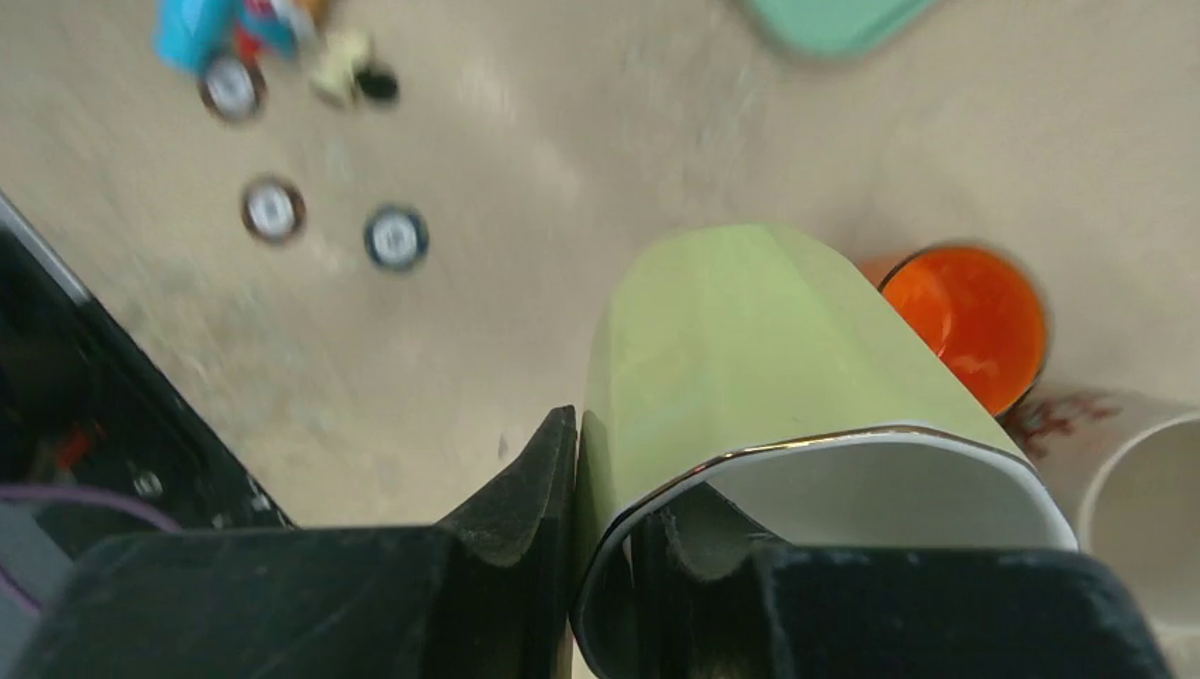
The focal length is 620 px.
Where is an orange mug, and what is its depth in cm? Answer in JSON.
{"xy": [964, 297], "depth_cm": 33.6}
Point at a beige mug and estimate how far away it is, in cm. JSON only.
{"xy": [1110, 442], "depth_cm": 24.3}
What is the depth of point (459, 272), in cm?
37.6
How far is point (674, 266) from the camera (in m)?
0.159
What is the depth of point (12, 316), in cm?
37.0
